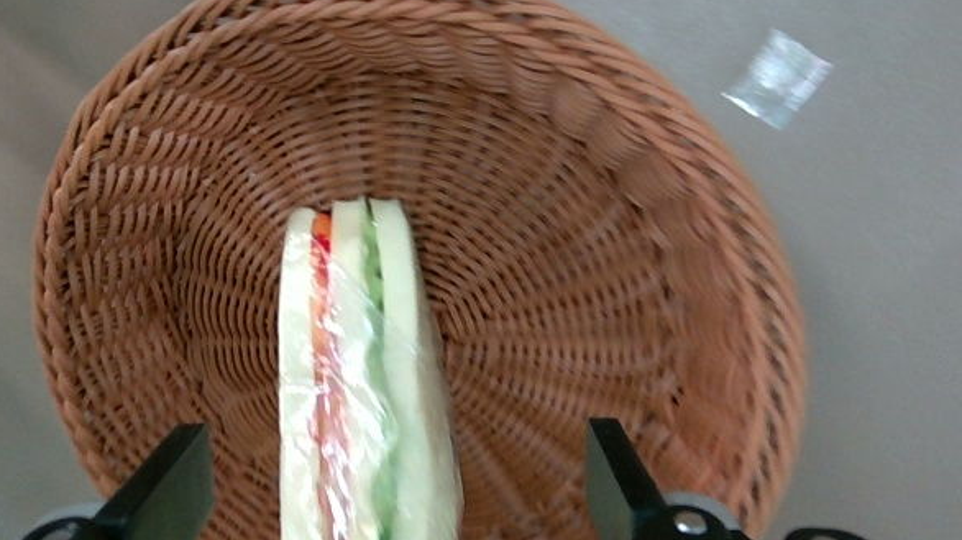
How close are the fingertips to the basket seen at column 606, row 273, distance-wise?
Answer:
11.6 centimetres
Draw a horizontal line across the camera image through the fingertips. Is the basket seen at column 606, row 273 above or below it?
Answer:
above
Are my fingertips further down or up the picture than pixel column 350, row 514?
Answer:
up
